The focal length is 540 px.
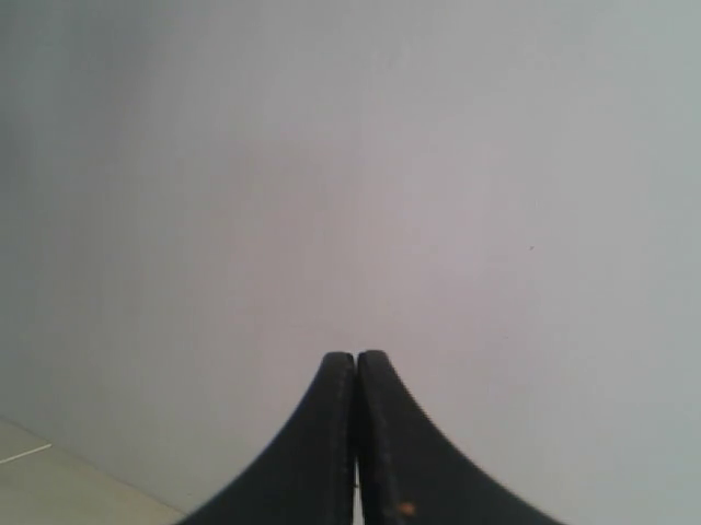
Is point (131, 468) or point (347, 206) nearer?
point (347, 206)

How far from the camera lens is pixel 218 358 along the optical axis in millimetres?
807

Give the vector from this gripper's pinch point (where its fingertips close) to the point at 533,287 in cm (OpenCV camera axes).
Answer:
(21.1, 2.0, 50.3)

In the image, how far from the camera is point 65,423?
96.0cm

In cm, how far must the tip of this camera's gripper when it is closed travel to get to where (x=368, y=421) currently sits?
3.0

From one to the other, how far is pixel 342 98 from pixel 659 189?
1.250ft

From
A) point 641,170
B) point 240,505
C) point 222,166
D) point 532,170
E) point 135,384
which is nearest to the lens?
point 240,505

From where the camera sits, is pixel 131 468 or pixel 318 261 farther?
pixel 131 468

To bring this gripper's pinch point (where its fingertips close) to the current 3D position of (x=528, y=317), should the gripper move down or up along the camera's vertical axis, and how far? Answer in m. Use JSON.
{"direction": "down", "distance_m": 0.056}

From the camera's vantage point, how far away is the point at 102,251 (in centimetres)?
88.3

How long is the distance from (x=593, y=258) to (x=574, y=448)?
21.8cm

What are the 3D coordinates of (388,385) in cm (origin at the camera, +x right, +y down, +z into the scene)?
(0.7, 2.6, 9.8)

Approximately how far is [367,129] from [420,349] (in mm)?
288

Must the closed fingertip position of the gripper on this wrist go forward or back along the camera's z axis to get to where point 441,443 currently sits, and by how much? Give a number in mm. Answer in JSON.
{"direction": "back", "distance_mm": 40}

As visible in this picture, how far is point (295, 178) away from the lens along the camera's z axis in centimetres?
73.6

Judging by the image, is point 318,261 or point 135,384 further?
point 135,384

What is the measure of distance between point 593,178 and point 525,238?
0.315 feet

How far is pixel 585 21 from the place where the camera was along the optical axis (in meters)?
0.58

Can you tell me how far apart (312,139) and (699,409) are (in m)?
0.54

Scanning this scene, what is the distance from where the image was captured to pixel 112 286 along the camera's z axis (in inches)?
34.64

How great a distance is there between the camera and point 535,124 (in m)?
0.61

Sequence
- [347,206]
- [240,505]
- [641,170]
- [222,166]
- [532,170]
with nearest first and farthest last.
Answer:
[240,505] < [641,170] < [532,170] < [347,206] < [222,166]

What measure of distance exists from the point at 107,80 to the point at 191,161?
0.664 feet

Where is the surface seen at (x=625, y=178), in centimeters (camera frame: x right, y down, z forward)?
(29.4, -6.6, 57.8)

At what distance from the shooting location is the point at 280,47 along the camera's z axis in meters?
0.73

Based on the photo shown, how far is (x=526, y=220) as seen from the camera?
0.62m

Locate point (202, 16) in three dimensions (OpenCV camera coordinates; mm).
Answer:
(-209, -319, 775)
